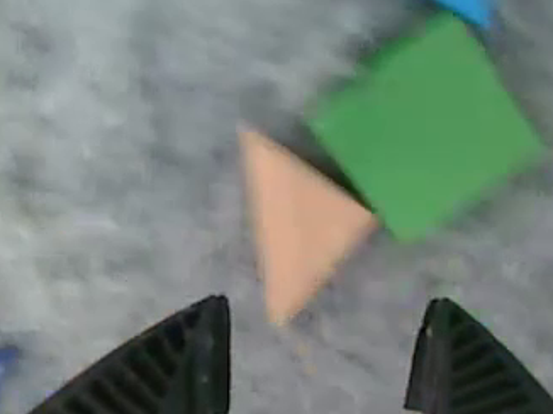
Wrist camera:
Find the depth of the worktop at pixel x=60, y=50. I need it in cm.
roughly 15.9 centimetres
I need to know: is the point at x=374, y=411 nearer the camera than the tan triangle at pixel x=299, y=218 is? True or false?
false
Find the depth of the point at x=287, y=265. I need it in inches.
roughly 6.7 inches
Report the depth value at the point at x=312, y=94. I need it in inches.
roughly 6.5 inches
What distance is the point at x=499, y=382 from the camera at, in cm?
roughly 10.7 centimetres
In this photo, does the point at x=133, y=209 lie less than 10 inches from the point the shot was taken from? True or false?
true
